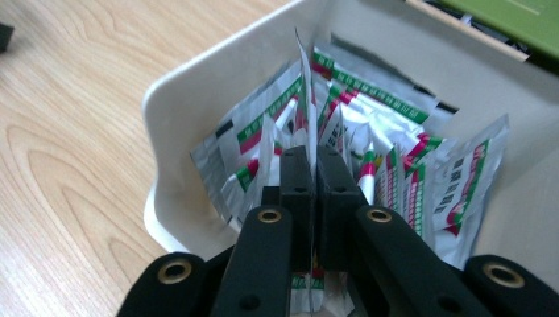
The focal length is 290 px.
The white box at (199,86) has a depth from the camera of 11 cm.
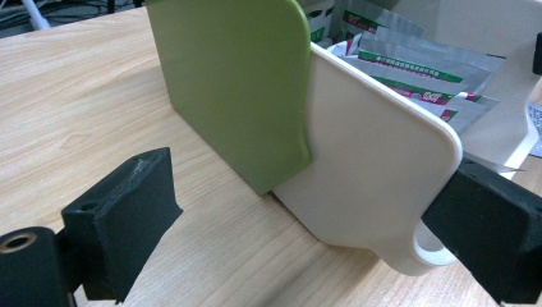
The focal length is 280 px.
The green sleeve at (230,82) has a depth from the camera of 15 cm.
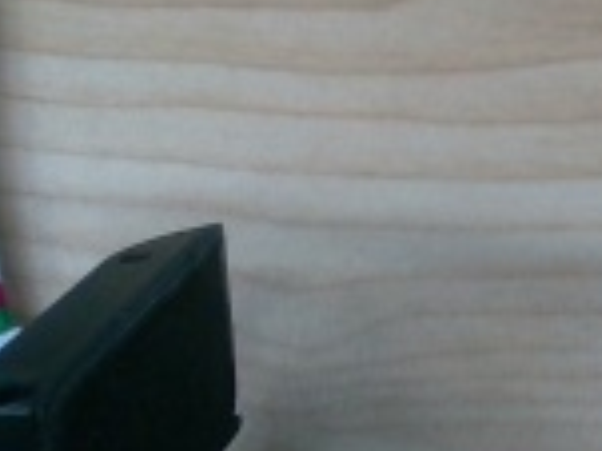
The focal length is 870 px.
Pixel (5,441) has a depth from the camera of 7 cm.
